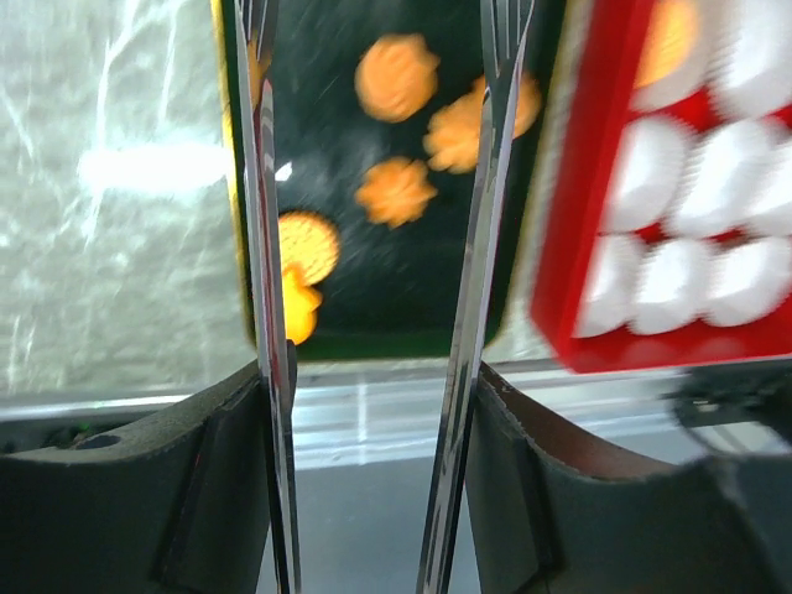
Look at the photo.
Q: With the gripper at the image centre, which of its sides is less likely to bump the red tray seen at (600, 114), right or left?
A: left
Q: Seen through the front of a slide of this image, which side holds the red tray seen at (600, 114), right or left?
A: right
